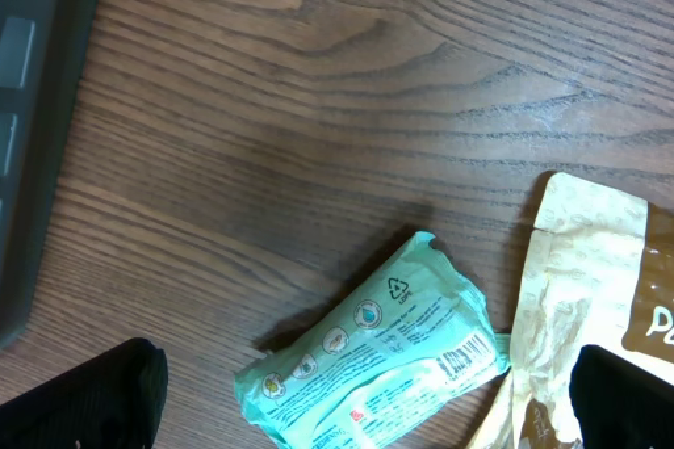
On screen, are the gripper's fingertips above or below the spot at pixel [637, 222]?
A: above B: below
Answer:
B
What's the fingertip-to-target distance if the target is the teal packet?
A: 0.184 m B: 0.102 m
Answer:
B
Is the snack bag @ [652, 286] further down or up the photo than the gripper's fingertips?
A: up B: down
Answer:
A
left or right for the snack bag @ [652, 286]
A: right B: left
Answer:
A
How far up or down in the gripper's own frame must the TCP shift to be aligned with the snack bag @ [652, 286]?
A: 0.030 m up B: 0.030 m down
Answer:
B
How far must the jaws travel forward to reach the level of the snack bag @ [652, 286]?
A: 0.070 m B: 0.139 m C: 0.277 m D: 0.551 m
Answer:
A
